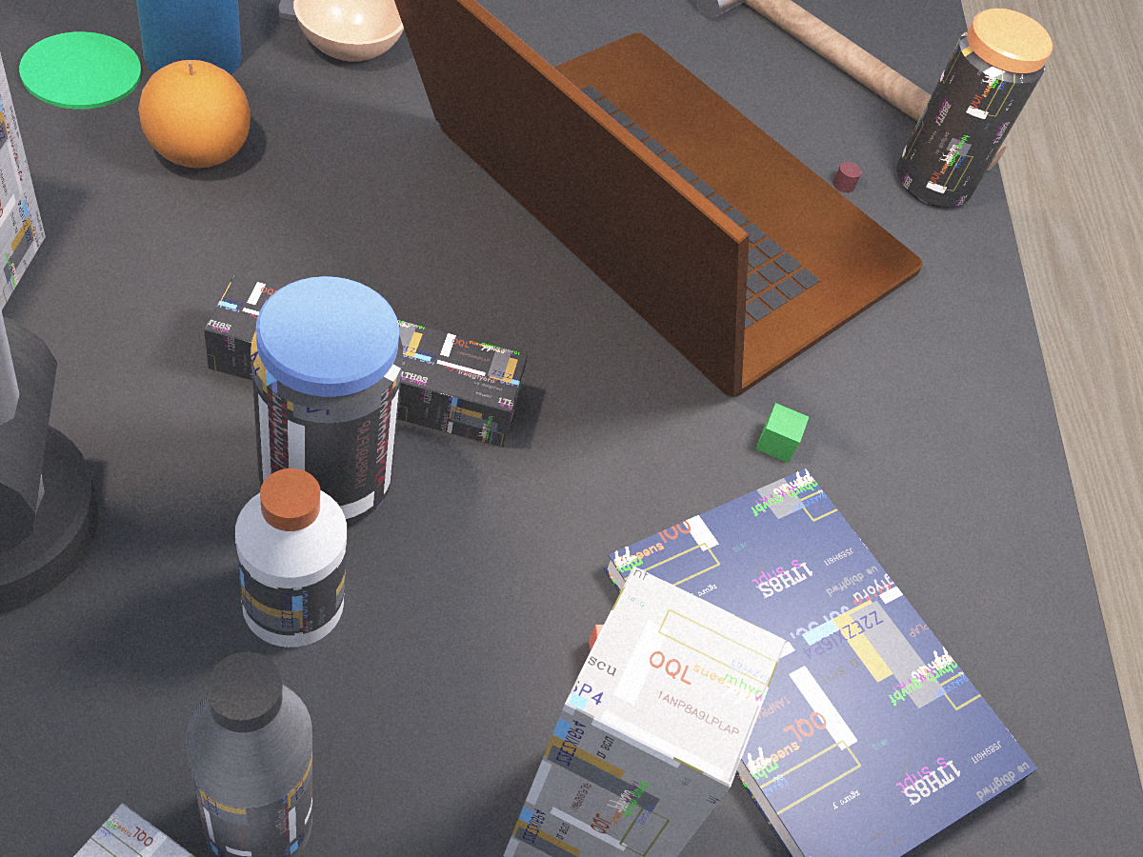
The camera is separated from the bowl at (350, 27) by 1025mm.
The distance between the lens and the cube at (782, 432) is 817mm.
Seen from the camera, the cap at (847, 177) lies at a depth of 1001mm.
